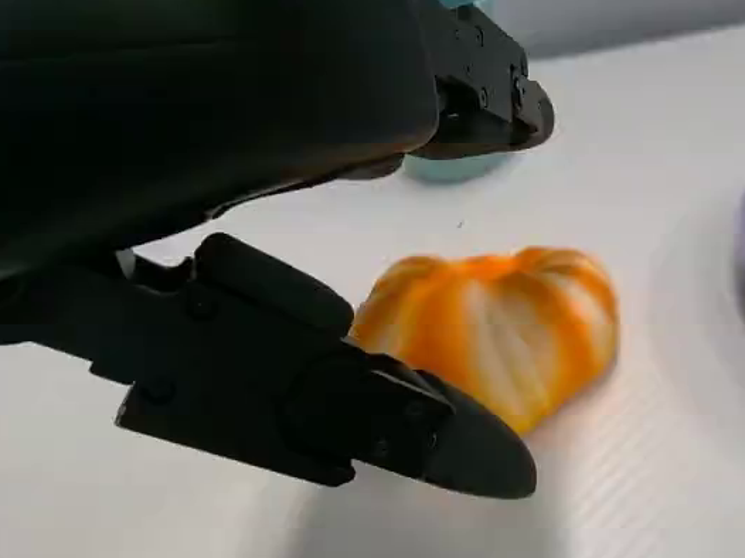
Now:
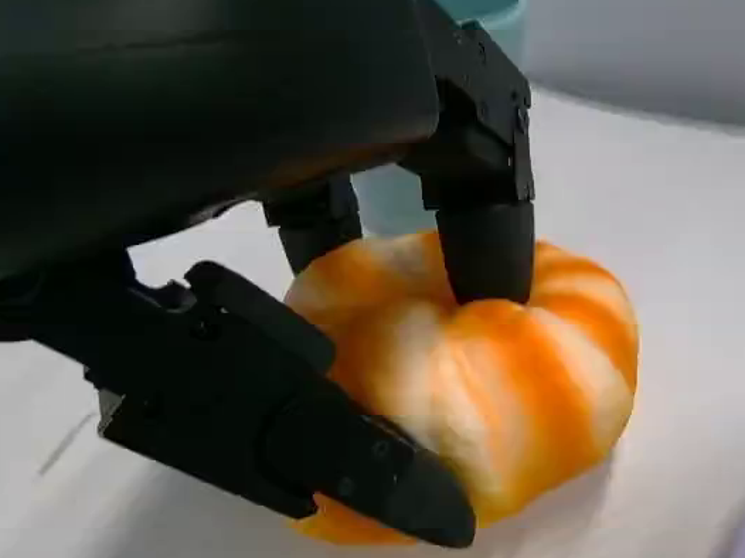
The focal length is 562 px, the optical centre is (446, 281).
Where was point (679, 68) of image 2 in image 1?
[568, 31]
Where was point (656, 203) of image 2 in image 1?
[592, 115]
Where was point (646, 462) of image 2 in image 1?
[651, 241]
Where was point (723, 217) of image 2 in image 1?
[639, 107]
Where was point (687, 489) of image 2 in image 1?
[681, 244]
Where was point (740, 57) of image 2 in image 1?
[607, 8]
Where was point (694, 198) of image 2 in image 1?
[616, 104]
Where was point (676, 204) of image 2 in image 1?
[605, 111]
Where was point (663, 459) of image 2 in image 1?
[661, 236]
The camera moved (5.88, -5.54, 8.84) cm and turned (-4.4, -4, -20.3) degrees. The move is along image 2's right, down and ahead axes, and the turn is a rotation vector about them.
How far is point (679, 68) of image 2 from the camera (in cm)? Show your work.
Same point in image 1: (568, 31)
Lens distortion: small
Corrected for the turn = (568, 31) rotated by (4.4, 4, 20.3) degrees = (707, 41)
Parallax in x = 707 - 679 = 28 px
Pixels from centre = 707 - 446 = 261 px
Depth = (focal length × move right - pixels from centre × move ahead) / parallax = (562 × 5.88 - 261 × 8.84) / 28 = (3304.56 - 2307.24) / 28 = 997.32 / 28 = 35.6 cm
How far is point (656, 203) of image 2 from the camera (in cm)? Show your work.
Same point in image 1: (592, 115)
Lens distortion: small
Corrected for the turn = (592, 115) rotated by (4.4, 4, 20.3) degrees = (697, 135)
Parallax in y = 135 - 203 = -68 px
Pixels from centre = 135 - 281 = -146 px
Depth = (focal length × move down - pixels from centre × move ahead) / parallax = (562 × (-5.54) - (-146) × 8.84) / (-68) = (-3113.48 - (-1290.64)) / (-68) = -1822.84 / (-68) = 26.8 cm
